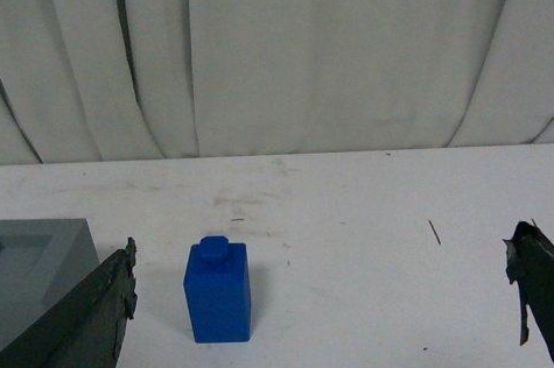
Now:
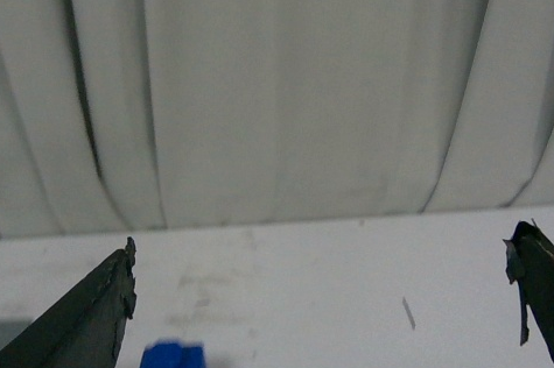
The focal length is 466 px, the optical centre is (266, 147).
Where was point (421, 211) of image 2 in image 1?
[447, 143]
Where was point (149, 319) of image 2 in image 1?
[188, 232]
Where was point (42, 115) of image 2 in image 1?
[85, 38]
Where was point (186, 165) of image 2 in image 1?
[220, 92]
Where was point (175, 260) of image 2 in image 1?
[209, 183]
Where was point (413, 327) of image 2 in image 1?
[439, 243]
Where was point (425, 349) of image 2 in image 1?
[449, 262]
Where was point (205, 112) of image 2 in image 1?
[242, 37]
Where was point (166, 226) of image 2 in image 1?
[198, 154]
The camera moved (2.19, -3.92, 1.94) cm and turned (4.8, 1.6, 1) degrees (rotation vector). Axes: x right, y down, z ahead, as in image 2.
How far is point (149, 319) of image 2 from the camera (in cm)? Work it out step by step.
In image 1: (188, 232)
Lens distortion: small
Corrected for the turn = (188, 232) rotated by (-4.8, -1.6, -1) degrees = (175, 275)
Shift in y = 275 - 319 = -44 px
Pixels from centre = 275 - 147 = 128 px
Depth = (focal length * move down - pixels from centre * move ahead) / shift = (466 * (-3.92) - 128 * 1.94) / (-44) = (-1826.72 - 248.32) / (-44) = -2075.04 / (-44) = 47.2 cm
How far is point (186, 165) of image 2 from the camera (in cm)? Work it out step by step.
In image 1: (220, 92)
Lens distortion: small
Corrected for the turn = (220, 92) rotated by (-4.8, -1.6, -1) degrees = (207, 132)
Shift in y = 132 - 165 = -33 px
Pixels from centre = 132 - 147 = -15 px
Depth = (focal length * move down - pixels from centre * move ahead) / shift = (466 * (-3.92) - (-15) * 1.94) / (-33) = (-1826.72 - (-29.1)) / (-33) = -1797.62 / (-33) = 54.5 cm
